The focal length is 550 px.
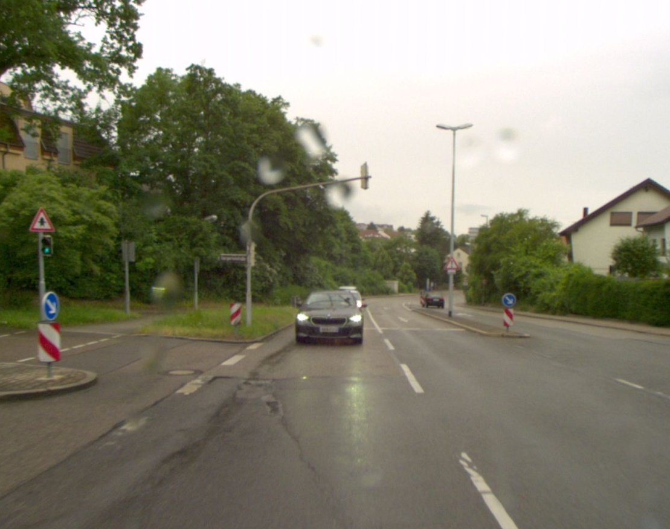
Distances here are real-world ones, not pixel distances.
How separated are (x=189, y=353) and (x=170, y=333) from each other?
2.89m

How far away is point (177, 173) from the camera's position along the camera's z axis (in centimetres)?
4538

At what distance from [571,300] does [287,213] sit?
69.8 feet

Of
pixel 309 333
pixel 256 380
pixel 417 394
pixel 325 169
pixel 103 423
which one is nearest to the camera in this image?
pixel 103 423

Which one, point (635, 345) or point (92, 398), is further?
point (635, 345)

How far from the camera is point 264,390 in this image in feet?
29.4

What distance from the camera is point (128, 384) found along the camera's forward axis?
30.1 feet

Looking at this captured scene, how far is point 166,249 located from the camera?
1308 inches

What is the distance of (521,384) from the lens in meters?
9.12

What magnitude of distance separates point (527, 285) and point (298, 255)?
20.0 m

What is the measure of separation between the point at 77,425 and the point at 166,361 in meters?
5.31

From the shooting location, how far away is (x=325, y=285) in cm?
6378

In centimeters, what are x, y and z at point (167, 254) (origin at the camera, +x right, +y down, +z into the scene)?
(-1012, -55, 3291)

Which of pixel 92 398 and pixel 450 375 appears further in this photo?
pixel 450 375

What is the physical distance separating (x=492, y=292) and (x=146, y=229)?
1567 inches

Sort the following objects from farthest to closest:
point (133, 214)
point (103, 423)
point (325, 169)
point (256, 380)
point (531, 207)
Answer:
1. point (531, 207)
2. point (325, 169)
3. point (133, 214)
4. point (256, 380)
5. point (103, 423)

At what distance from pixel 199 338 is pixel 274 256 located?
27942 millimetres

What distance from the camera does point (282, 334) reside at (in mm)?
18970

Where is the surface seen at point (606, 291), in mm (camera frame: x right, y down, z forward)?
(15453, 1595, 31684)

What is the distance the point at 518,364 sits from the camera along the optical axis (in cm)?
1176

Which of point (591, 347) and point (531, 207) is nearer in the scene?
point (591, 347)

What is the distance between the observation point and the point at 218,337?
51.2 feet

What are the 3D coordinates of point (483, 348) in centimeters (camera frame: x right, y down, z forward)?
(400, 229, 1495)
